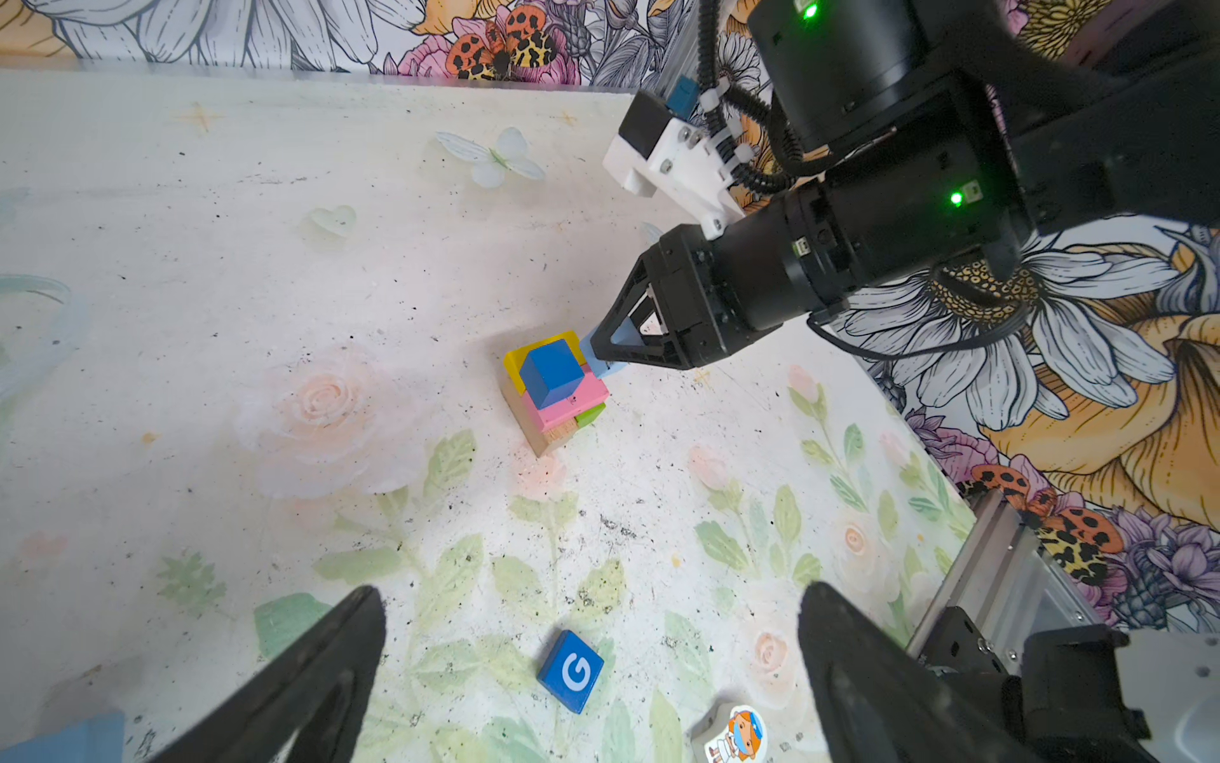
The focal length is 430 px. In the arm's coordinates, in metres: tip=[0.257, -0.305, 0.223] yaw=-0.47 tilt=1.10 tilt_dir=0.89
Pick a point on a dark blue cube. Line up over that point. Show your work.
Dark blue cube: at (569, 671)
Going straight down, the gripper lands at: (461, 655)
Offset right in the image ≈ 0.064 m
Offset up in the image ≈ -0.008 m
Image right, in the arm's axes = (cos(yaw), sin(yaw)) = (cos(-0.47), sin(-0.47)) = (0.892, -0.453)
Image up, in the arm's axes = (-sin(yaw), cos(yaw)) = (0.453, 0.892)
Move = offset right × image right + offset up × image up = 0.064 × (0.892, -0.453) + (-0.008) × (0.453, 0.892) = (0.053, -0.036) m
New position = tip + move = (0.257, -0.305) + (0.053, -0.036) = (0.310, -0.341) m
Length of the move = √(0.053² + (-0.036)²) = 0.064 m
Lined up before the move (within 0.02 m)? 0.064 ≥ 0.02, so no
